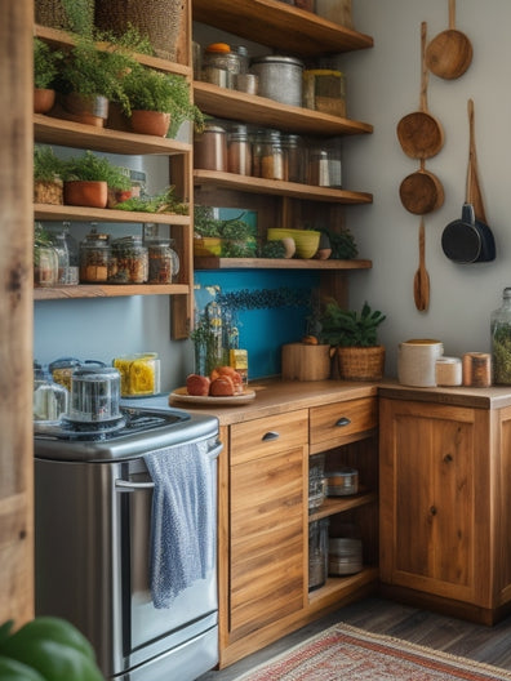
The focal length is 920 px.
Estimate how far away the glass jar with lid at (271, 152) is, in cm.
387.7
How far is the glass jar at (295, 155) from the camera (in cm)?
410.2
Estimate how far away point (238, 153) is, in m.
3.750
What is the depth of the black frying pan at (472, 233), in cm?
395.9
